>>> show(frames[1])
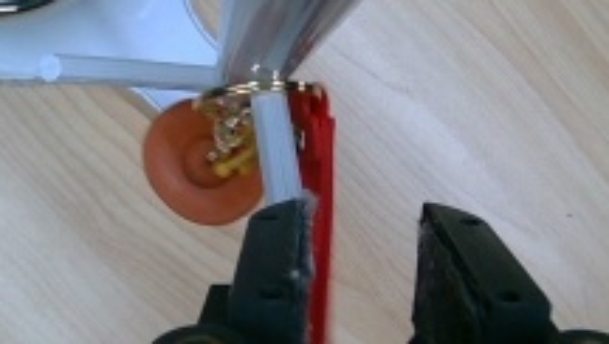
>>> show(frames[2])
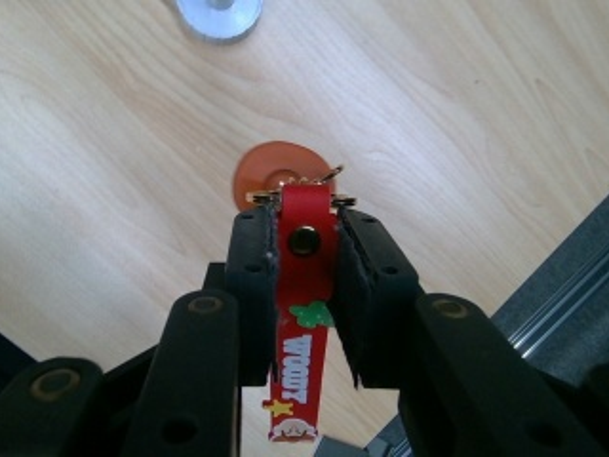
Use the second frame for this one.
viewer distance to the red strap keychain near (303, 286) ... 3.9 in
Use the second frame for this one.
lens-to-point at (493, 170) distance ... 13.9 in
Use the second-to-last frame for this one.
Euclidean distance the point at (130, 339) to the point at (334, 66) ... 7.2 in
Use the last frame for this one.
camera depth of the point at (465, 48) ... 12.9 in
